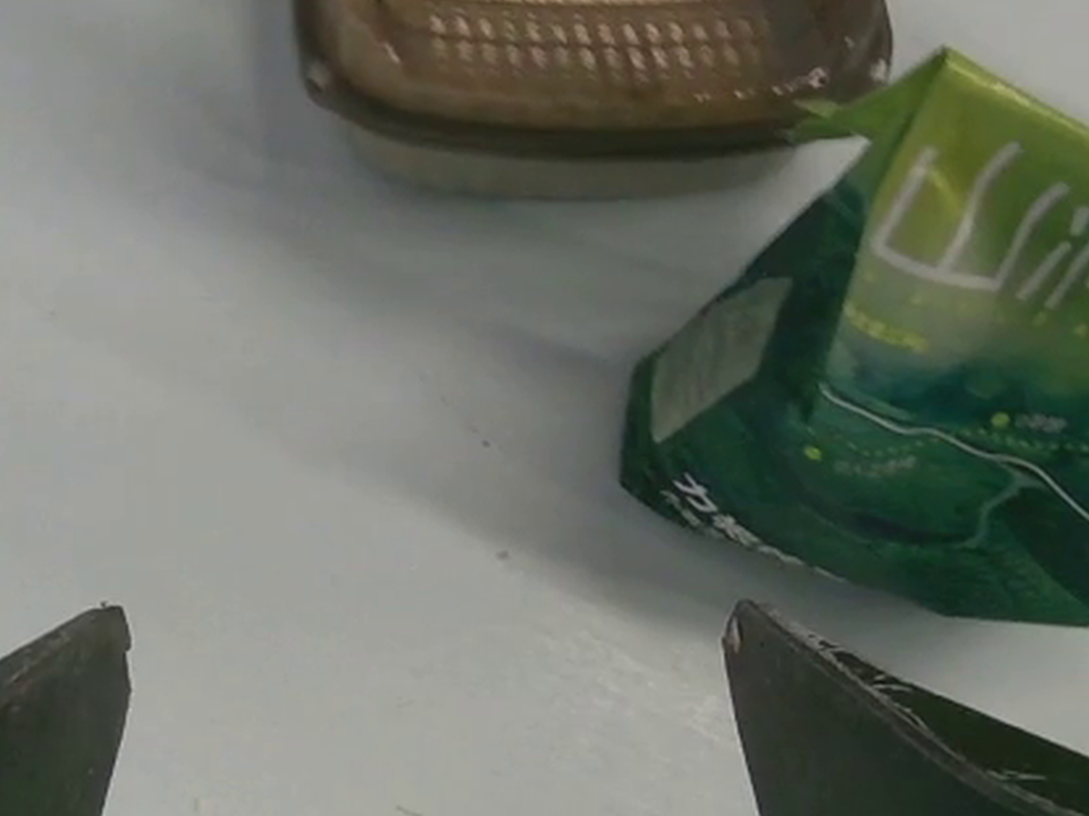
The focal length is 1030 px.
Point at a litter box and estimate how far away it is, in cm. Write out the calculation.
Pixel: (492, 51)
Opposite edges: (297, 26), (888, 26)
Size in pixels = 888 - 297 = 591 px
Real size ~ 24.7 cm
Distance from the camera = focal length * real size / size in pixels = 1030 * 24.7 / 591 = 43.0 cm
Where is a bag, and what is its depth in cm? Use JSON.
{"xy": [974, 394], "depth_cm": 29.3}
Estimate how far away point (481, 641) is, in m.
0.394
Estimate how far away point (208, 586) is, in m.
0.395
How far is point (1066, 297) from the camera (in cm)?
26.9
